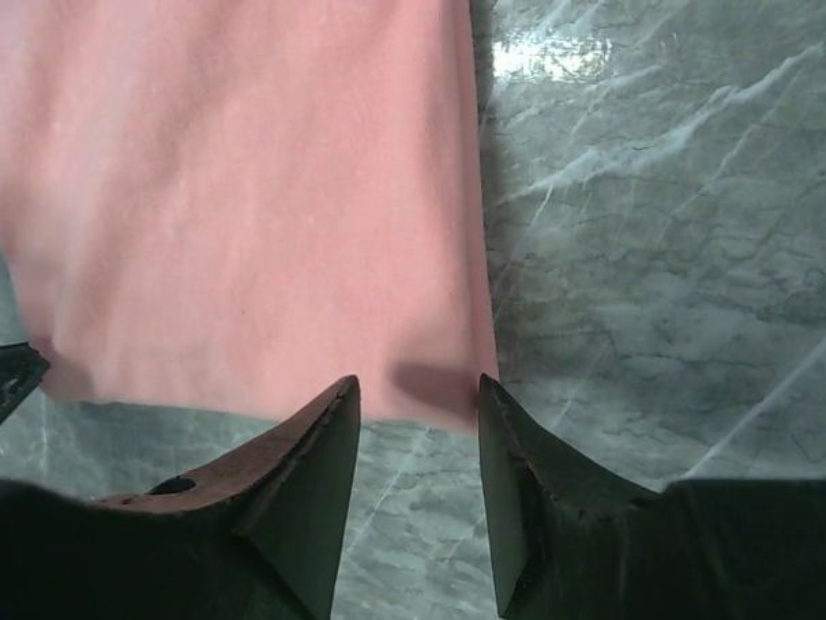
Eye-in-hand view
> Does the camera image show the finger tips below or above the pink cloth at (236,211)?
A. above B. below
B. below
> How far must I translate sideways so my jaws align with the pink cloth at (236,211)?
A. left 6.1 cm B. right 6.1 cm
A. left 6.1 cm
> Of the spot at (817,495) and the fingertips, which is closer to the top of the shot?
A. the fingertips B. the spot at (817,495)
A. the fingertips
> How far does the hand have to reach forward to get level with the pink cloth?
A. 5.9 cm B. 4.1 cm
A. 5.9 cm
